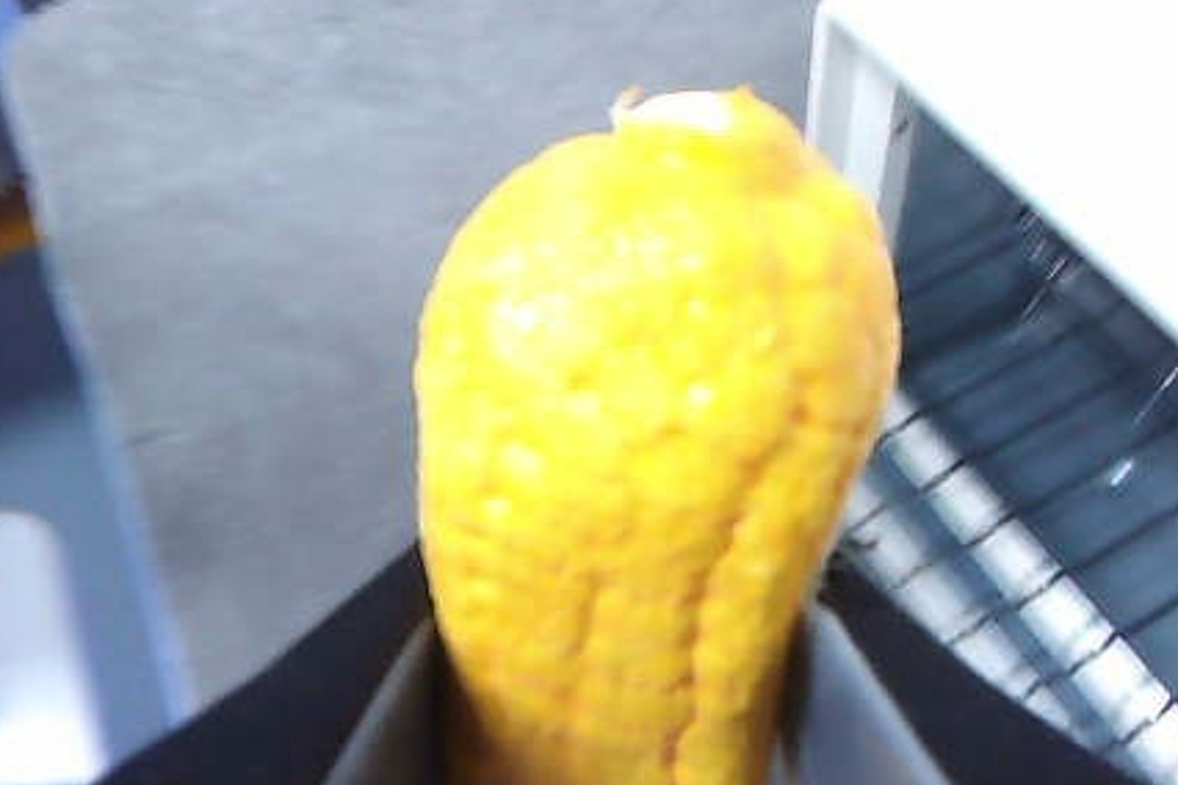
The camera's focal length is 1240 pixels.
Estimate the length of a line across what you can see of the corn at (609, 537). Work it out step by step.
Actual size ≈ 3.4 cm
Edge pixels: (421, 537), (836, 537)
Size in the image = 836 − 421 = 415 px
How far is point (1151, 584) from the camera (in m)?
0.43
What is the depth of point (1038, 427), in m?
0.47
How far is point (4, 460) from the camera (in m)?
1.45
